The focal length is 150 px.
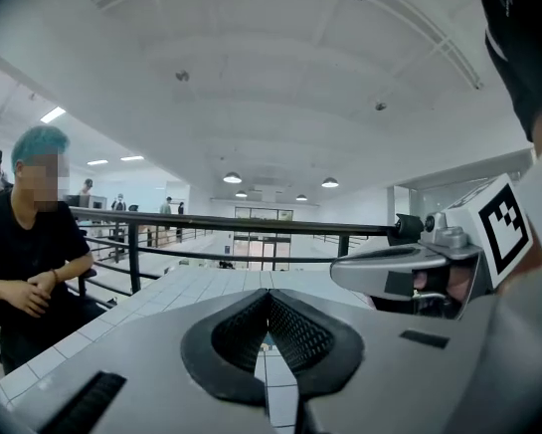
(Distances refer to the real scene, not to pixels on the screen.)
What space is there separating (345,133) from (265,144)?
94.95 inches

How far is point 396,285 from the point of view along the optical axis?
0.088 metres

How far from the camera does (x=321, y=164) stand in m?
5.427

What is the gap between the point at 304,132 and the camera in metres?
3.841

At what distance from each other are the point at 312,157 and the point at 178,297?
5483mm

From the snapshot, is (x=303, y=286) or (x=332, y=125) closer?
(x=303, y=286)

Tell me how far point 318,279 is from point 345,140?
184.01 inches

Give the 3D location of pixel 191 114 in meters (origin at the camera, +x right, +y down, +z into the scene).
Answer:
(-1.922, -2.492, 2.965)

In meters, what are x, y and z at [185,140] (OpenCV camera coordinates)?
(-2.340, -2.099, 3.515)

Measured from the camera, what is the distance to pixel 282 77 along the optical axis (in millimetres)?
2208

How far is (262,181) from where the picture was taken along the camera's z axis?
6.616 meters

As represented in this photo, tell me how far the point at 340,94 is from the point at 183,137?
3.924 meters

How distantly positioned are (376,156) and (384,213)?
5.696 ft

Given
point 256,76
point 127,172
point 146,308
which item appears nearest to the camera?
point 146,308

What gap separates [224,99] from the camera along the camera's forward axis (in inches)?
104.49

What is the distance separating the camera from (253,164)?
5.588 m

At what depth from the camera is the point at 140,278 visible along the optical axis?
2.543 ft

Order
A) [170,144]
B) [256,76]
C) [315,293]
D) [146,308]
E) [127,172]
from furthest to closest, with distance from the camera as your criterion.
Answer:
[127,172], [170,144], [256,76], [315,293], [146,308]

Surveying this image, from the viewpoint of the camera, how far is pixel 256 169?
5.990 meters

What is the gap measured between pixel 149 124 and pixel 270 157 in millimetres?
3801

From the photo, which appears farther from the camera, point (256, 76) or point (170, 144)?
point (170, 144)

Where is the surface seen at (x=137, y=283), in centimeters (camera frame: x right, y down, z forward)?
(-89.2, 45.2, 75.9)

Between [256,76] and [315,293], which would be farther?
[256,76]
